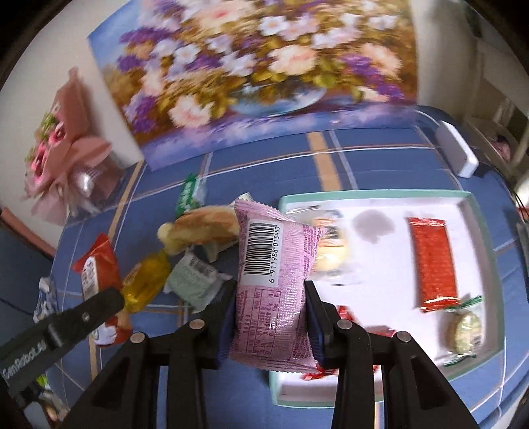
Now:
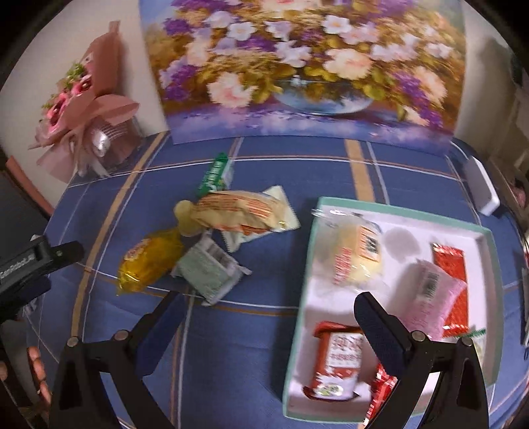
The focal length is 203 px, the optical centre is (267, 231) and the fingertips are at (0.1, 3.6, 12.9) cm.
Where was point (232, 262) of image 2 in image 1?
[212, 271]
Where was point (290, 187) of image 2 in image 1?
[259, 192]
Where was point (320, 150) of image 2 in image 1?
[284, 150]
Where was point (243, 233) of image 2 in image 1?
[218, 243]
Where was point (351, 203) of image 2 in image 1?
[314, 196]
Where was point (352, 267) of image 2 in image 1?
[316, 258]
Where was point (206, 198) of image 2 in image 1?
[180, 219]
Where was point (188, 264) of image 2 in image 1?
[176, 279]
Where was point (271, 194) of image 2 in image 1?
[240, 202]
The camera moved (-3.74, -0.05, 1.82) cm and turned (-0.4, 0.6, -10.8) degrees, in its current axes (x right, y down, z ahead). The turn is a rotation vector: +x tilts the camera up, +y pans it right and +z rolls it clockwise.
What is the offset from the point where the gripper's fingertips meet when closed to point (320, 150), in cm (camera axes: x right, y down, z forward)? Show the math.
In image 1: (284, 150)
Lens distortion: too large to triangulate
Depth by eye ≈ 31.0 cm
Right of the camera ≈ 8.8 cm
Down from the camera ≈ -13.4 cm
From the fingertips = (right, down, depth) - fingertips = (8.8, -13.4, 31.0) - (0.1, 3.6, 12.9) = (8.7, -17.0, 18.1) cm
Between the fingers? no
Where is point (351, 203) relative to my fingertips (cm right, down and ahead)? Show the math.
In image 1: (314, 196)
Lens distortion: too large to triangulate
Depth by eye ≈ 21.8 cm
Right of the camera ≈ 9.6 cm
Down from the camera ≈ -3.3 cm
From the fingertips = (right, down, depth) - fingertips = (9.6, -3.3, 21.8) - (0.1, 3.6, 12.9) = (9.5, -6.9, 8.9) cm
Between the fingers? no
